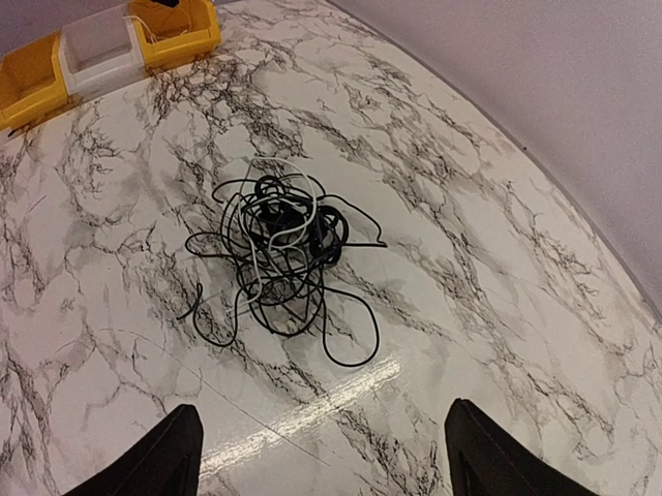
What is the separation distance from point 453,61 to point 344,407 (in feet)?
1.696

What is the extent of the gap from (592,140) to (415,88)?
0.258 metres

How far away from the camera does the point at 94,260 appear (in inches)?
11.29

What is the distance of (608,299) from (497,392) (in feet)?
0.647

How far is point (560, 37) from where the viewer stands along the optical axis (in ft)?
1.045

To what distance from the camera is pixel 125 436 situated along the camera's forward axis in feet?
0.697

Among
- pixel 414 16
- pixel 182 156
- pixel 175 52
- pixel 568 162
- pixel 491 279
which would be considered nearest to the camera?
pixel 491 279

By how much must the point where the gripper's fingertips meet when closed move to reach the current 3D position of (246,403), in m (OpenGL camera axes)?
(-0.056, -0.063, -0.145)

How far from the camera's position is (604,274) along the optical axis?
0.328 m

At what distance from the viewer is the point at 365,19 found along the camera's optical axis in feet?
2.015

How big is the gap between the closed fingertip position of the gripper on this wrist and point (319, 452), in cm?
16.2

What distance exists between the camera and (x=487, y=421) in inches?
3.05

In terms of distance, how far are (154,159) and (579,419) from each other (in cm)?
50.6

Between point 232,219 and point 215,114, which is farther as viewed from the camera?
point 215,114

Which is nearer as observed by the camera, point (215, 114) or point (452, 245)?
point (452, 245)

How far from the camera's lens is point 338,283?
0.977 feet

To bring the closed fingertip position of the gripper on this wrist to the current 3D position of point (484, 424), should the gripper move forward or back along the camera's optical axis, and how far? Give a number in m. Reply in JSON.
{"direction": "back", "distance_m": 0.018}

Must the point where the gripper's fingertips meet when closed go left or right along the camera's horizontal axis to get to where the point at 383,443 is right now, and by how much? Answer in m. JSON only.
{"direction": "right", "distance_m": 0.043}

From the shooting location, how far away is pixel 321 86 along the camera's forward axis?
45.2 cm

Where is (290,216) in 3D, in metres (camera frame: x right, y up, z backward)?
(-0.027, 0.024, -0.300)

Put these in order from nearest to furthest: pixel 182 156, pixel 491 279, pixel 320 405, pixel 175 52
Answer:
pixel 320 405 → pixel 491 279 → pixel 182 156 → pixel 175 52

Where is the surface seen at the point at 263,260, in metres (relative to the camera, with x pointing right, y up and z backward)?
(-0.050, -0.013, -0.301)

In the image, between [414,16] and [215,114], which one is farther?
[414,16]

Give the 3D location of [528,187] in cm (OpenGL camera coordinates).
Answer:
(25.3, 7.1, -38.6)

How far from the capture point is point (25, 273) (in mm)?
270

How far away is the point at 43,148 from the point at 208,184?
264mm

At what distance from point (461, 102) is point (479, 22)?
128 millimetres
